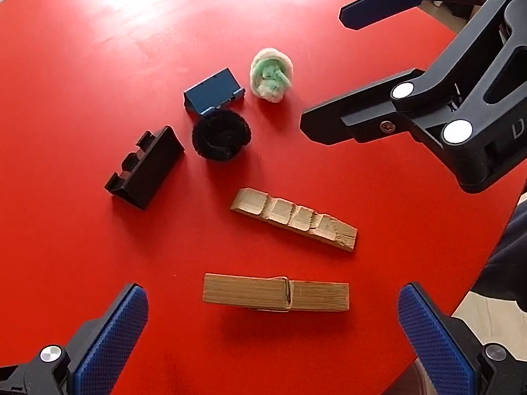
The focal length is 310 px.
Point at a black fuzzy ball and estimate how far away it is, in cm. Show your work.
Pixel: (221, 136)
Edge pixels: (202, 116), (238, 153)
Size in the image = √((238 - 202)² + (153 - 116)²) = 52 px
Physical size ≈ 2.6 cm
Distance from the camera = focal length · physical size / size in the image = 310 · 2.6 / 52 = 15.5 cm
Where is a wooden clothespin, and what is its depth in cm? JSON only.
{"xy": [276, 293], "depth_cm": 12.1}
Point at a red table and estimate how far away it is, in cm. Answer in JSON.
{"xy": [66, 73], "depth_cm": 19.3}
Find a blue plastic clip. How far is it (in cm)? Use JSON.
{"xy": [214, 93], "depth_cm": 17.0}
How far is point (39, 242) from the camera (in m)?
0.131
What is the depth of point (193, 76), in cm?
19.0
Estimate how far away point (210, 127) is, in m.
0.144
